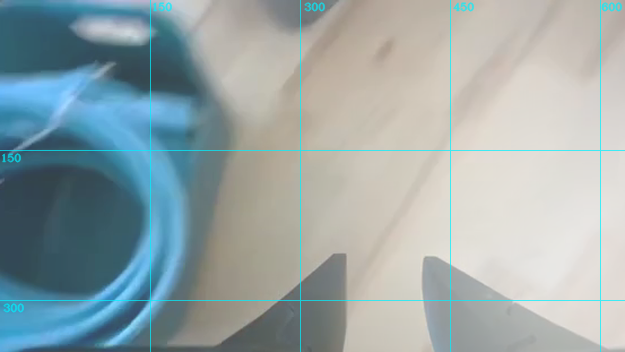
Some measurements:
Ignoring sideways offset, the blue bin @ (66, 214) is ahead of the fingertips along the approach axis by 11.2 cm.
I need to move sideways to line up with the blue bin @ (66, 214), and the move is 18.7 cm to the left.
